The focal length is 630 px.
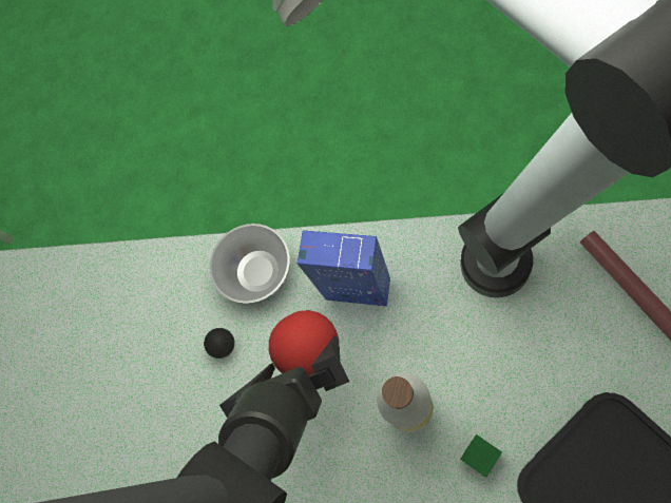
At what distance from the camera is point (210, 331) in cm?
87.3

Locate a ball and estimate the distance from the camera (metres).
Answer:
[218,343], 0.859 metres

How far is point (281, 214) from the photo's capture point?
1795 mm

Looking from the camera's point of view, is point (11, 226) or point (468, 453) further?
point (11, 226)

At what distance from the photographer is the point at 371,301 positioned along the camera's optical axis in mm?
857

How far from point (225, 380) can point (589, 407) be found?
18.95 inches

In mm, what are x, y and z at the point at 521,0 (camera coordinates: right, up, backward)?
(111, 149, -375)

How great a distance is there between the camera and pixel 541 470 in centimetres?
77.8

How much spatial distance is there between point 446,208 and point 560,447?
100.2cm

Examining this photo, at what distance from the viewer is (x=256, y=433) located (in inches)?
20.19

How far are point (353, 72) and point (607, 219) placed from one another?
119.1cm

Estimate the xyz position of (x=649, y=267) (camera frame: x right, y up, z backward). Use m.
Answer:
(0.415, -0.021, -0.833)

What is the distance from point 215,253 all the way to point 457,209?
0.961 metres

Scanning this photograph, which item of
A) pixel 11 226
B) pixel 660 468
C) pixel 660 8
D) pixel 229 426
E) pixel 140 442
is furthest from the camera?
pixel 11 226

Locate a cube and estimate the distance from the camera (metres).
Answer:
(481, 456), 0.764 metres

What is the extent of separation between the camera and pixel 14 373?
0.942 meters

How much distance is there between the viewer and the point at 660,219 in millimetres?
850

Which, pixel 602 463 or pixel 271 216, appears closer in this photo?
pixel 602 463

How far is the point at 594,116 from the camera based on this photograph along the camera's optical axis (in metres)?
0.333

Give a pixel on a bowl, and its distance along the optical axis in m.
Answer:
(250, 264), 0.927 m

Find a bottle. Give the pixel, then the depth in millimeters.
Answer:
(405, 402), 609 millimeters
